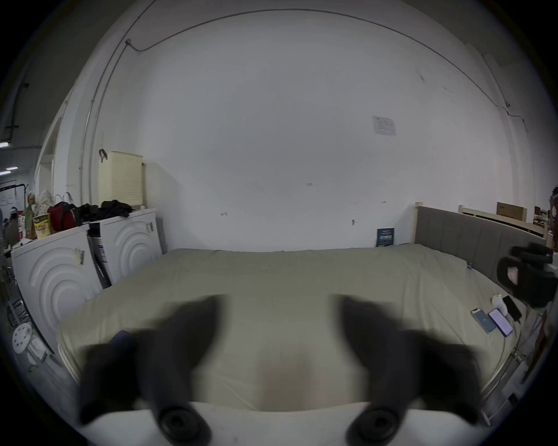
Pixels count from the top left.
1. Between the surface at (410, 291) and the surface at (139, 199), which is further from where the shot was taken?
the surface at (139, 199)
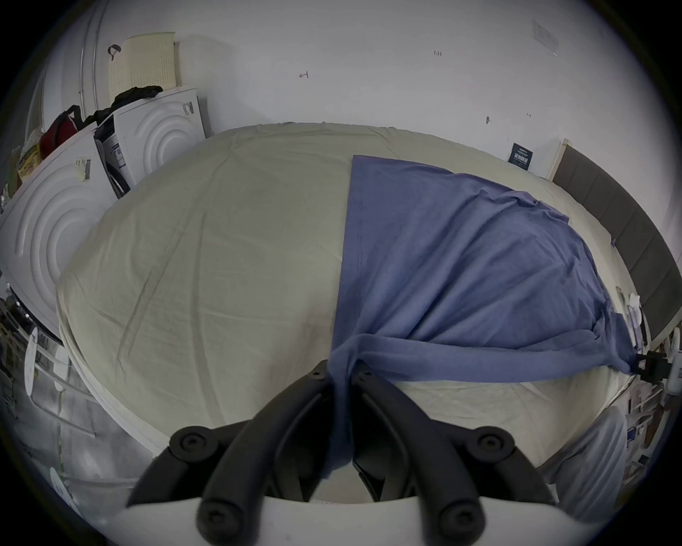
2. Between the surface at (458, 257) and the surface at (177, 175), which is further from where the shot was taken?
the surface at (177, 175)
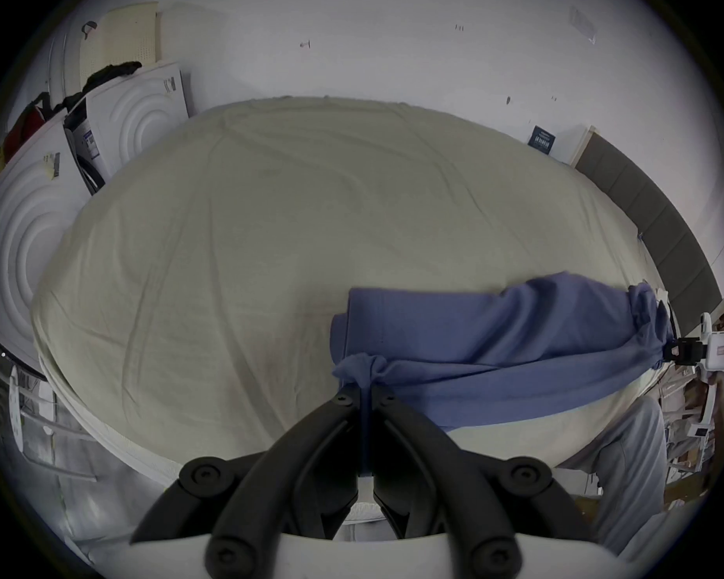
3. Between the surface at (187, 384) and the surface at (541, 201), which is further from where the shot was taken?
the surface at (541, 201)
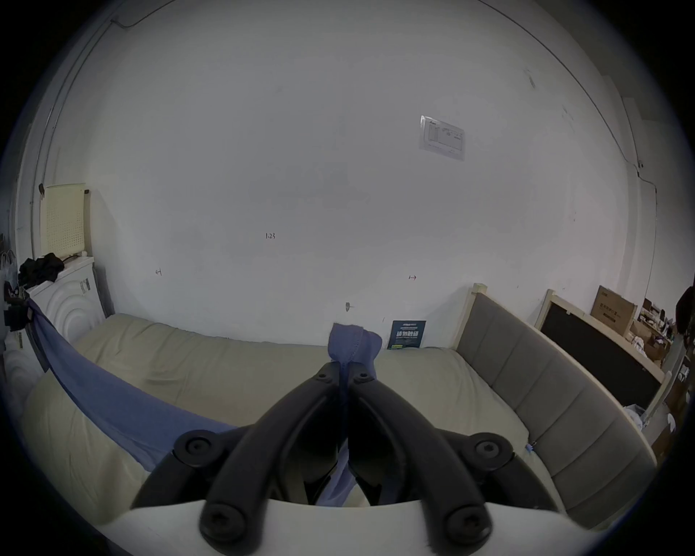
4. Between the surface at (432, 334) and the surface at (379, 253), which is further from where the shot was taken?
the surface at (432, 334)
